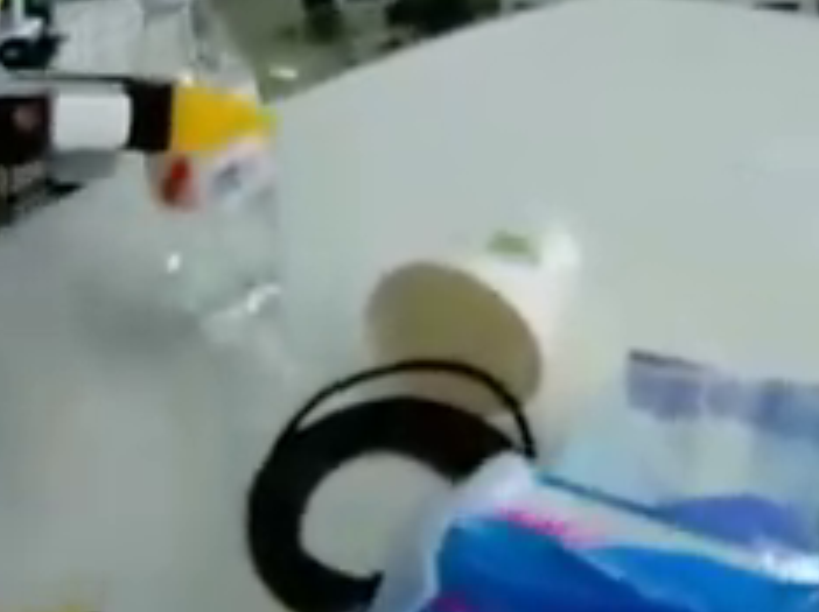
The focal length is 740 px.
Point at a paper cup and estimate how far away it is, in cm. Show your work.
Pixel: (488, 309)
Edges: (389, 276), (562, 321)
Apparent size = sqrt((562 - 389)^2 + (321 - 276)^2) = 179 px
Actual size ≈ 6.7 cm
Depth = focal length * actual size / apparent size = 740 * 6.7 / 179 = 27.7 cm
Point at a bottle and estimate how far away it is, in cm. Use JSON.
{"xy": [215, 194], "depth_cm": 31.5}
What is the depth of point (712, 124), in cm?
56.0
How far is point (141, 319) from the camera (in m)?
0.38
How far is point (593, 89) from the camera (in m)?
0.65
